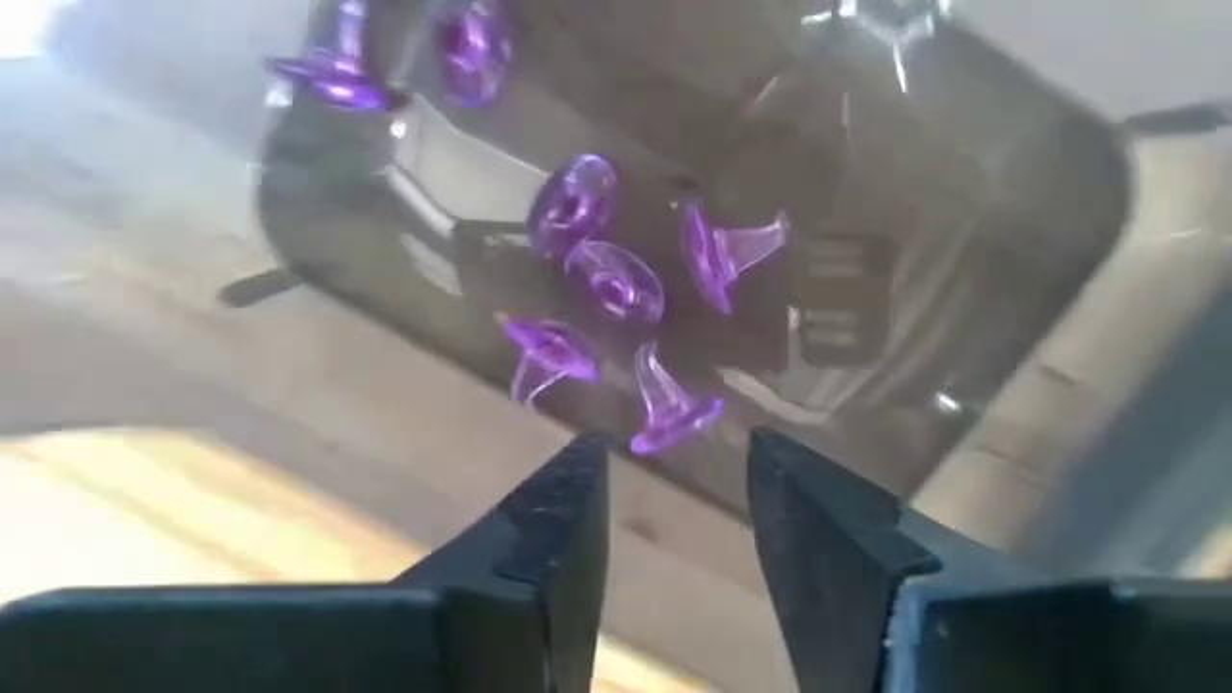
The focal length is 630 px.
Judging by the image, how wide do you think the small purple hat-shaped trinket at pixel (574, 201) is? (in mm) Around 16 millimetres
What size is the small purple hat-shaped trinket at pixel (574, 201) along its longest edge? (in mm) Around 24 millimetres
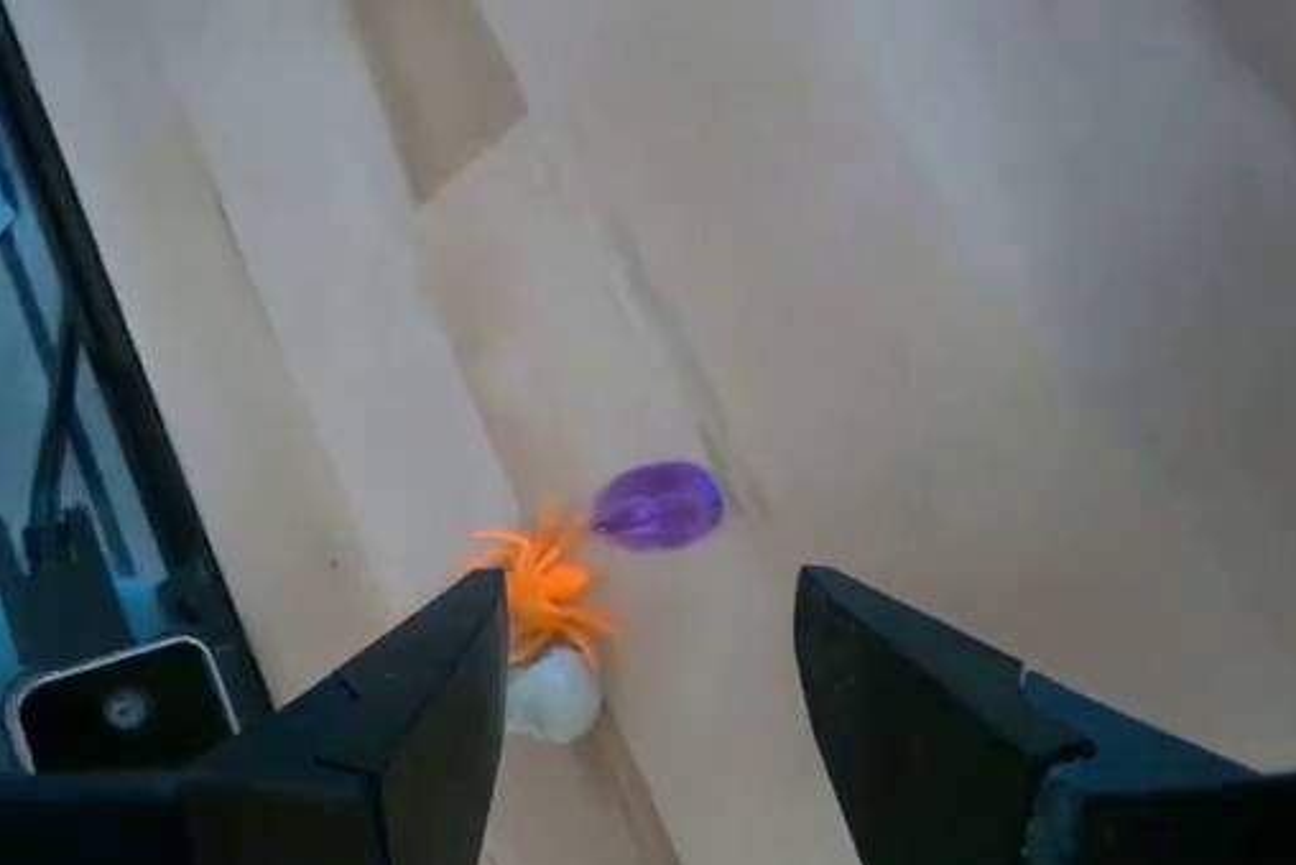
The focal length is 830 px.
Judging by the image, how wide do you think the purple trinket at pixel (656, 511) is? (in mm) Around 15 millimetres
